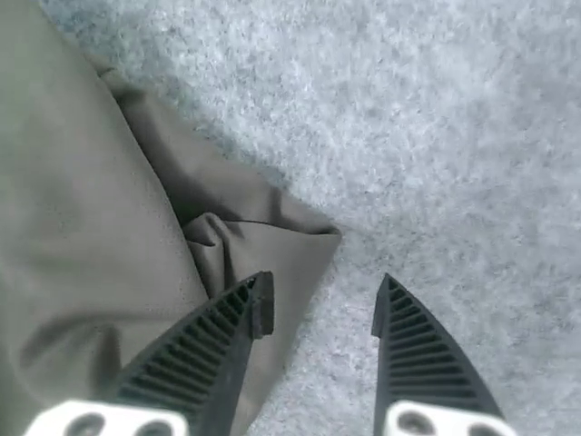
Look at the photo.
<question>What's the distance to pixel (343, 66) from the camera position? I need it in centimeters.</question>
<answer>roughly 15.4cm</answer>
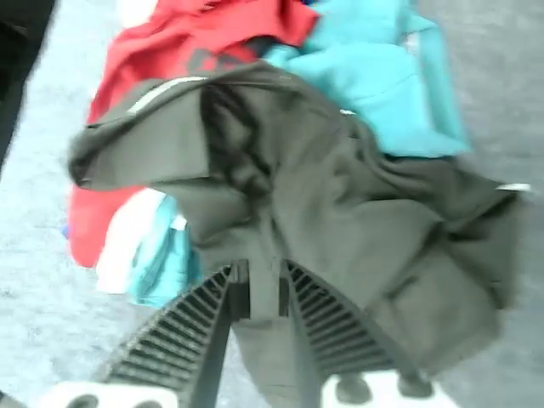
<question>What's the distance to the red shirt at (195, 38) from the camera position? I need it in centimeters.</question>
<answer>roughly 26.9cm</answer>
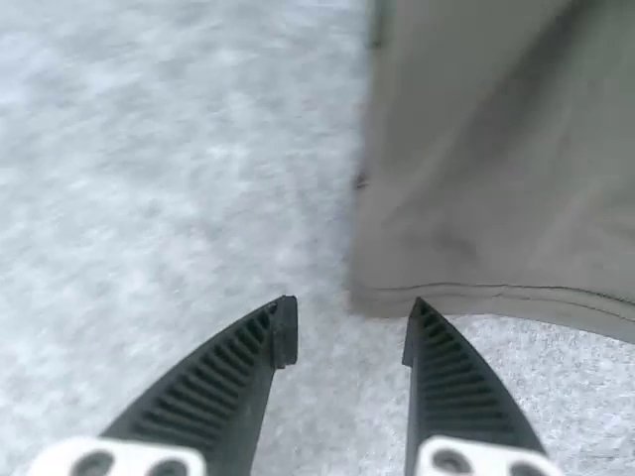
<question>What's the distance to the brown shirt at (496, 178) from the camera position? I need it in centimeters.</question>
<answer>roughly 19.1cm</answer>
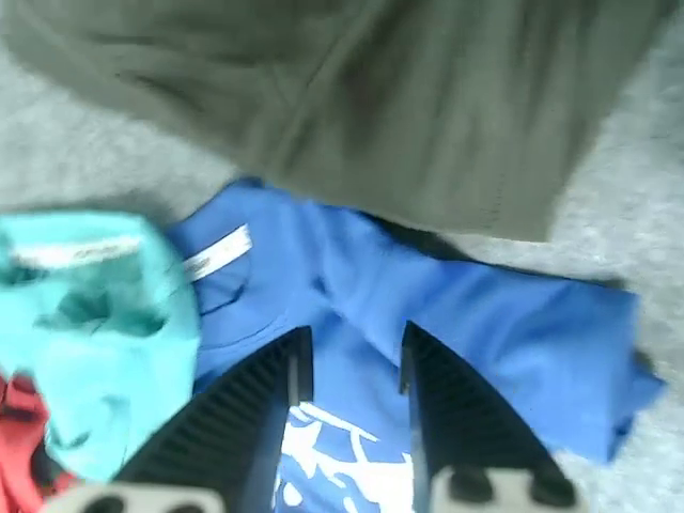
<question>What's the distance to the blue shirt at (470, 310) from the camera position? I need it in centimeters.</question>
<answer>roughly 18.5cm</answer>
